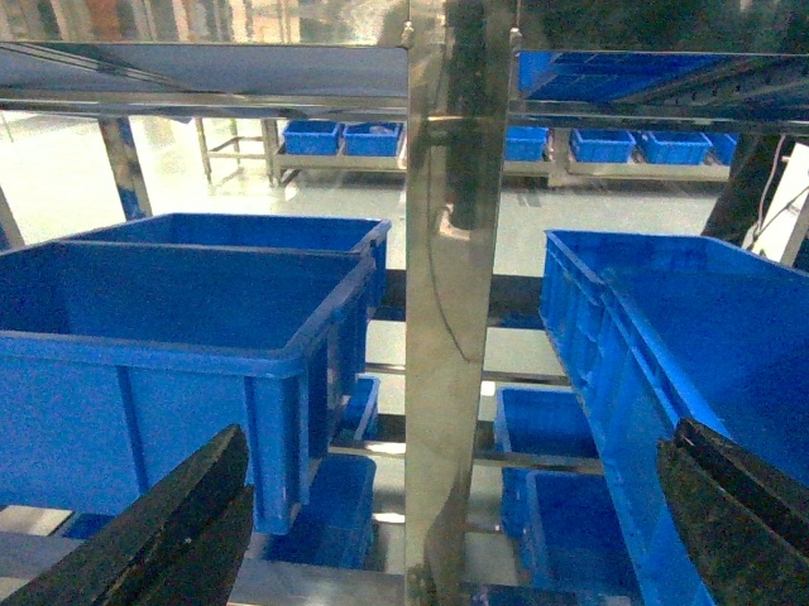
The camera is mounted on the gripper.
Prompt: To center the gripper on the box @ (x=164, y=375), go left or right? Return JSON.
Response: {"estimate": "left"}

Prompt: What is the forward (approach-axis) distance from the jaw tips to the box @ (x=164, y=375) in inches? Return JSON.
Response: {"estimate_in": 9.2}

